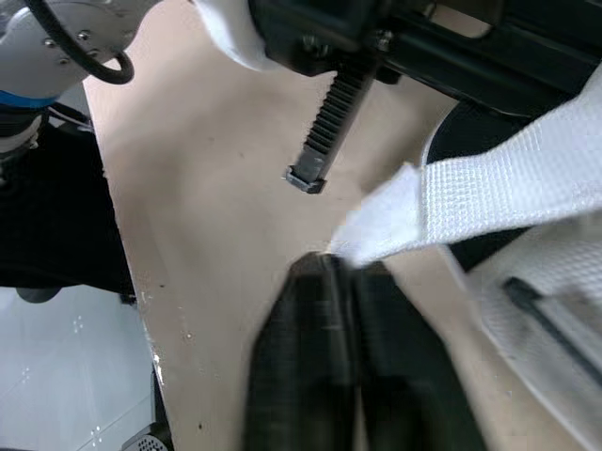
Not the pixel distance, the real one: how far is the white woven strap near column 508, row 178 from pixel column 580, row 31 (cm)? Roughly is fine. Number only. 4
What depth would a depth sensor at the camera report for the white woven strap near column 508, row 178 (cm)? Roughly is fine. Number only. 8
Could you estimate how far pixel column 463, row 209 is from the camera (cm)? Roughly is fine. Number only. 8
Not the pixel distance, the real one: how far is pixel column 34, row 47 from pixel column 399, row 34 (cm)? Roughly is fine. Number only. 14
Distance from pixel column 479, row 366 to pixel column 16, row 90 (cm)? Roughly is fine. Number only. 21
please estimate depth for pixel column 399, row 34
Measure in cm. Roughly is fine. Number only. 9
